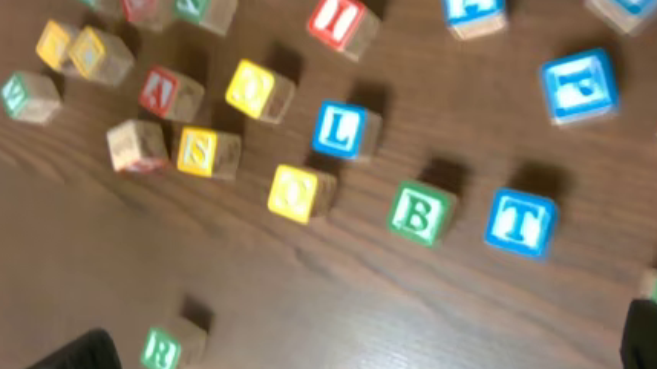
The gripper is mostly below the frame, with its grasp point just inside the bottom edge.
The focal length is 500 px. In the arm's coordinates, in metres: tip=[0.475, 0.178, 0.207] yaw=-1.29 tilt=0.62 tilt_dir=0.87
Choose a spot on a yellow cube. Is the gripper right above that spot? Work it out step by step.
Yellow cube: pixel (302, 190)
Where the gripper would land: (490, 259)
Gap right in the image ≈ -0.109 m
Gap up in the image ≈ 0.041 m
Image right, in the arm's axes = (cos(yaw), sin(yaw)) = (cos(-1.29), sin(-1.29)) = (0.277, -0.961)
Image up, in the arm's axes = (-sin(yaw), cos(yaw)) = (0.961, 0.277)
Move = gap right · image right + gap up · image up = -0.109 · (0.277, -0.961) + 0.041 · (0.961, 0.277) = (0.009, 0.116) m
Target = tip + move = (0.475, 0.178) + (0.009, 0.116) = (0.484, 0.294) m
Length of the move = √(0.009² + 0.116²) = 0.116 m
Lined up (within 0.02 m)? 0.116 ≥ 0.02, so no
